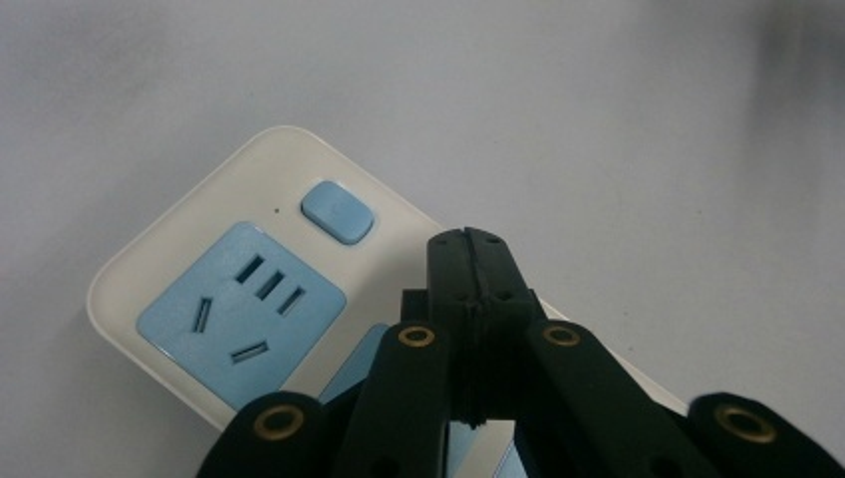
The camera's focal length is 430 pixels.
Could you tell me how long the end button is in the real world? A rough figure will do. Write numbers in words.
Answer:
two centimetres
